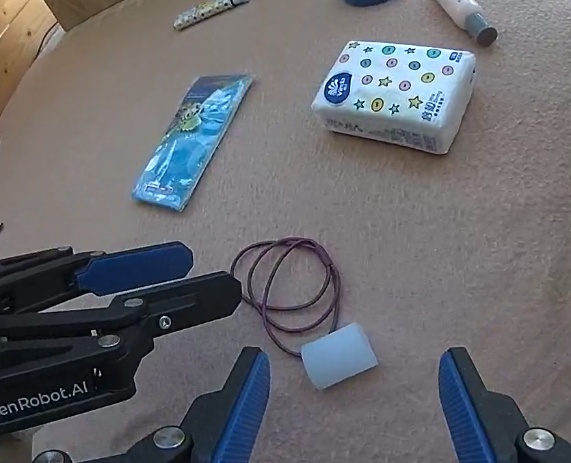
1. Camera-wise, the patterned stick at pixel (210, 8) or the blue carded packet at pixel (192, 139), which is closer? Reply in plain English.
The blue carded packet.
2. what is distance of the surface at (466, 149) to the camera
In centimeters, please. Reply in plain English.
It's roughly 19.5 centimetres from the lens.
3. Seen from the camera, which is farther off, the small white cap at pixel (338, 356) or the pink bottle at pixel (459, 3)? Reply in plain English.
That's the pink bottle.
